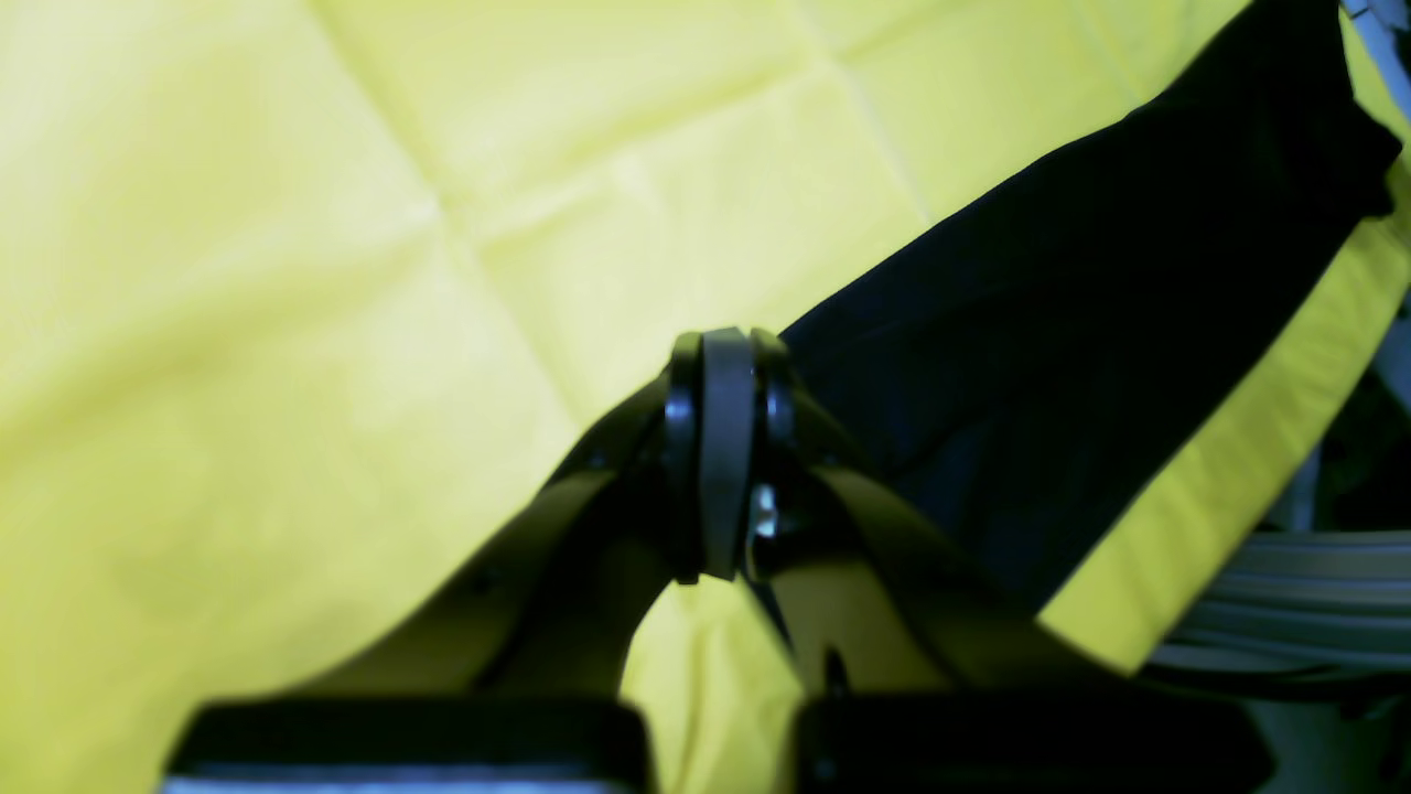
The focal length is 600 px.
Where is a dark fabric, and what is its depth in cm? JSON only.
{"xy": [1036, 349], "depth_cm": 34.1}
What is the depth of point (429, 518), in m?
0.237
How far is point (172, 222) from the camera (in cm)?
22.3
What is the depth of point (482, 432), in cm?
24.8
